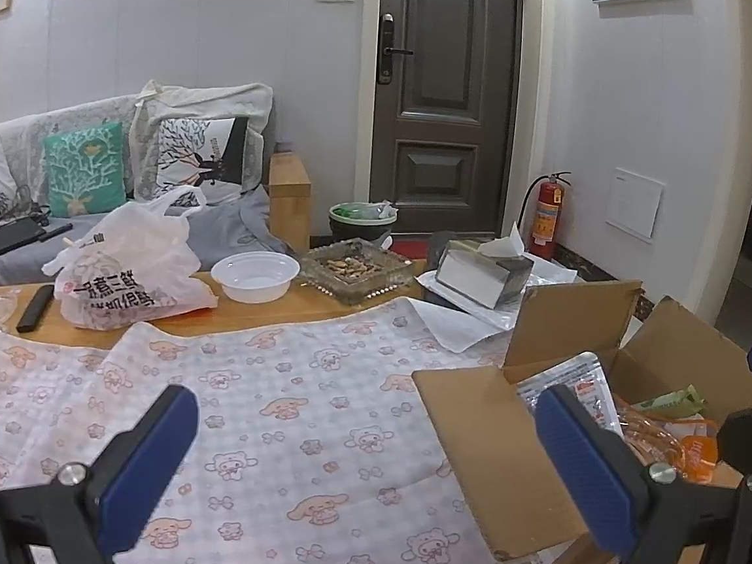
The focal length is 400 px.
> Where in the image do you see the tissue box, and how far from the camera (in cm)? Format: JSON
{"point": [483, 273], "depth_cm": 53.6}
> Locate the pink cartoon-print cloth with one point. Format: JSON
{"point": [250, 417]}
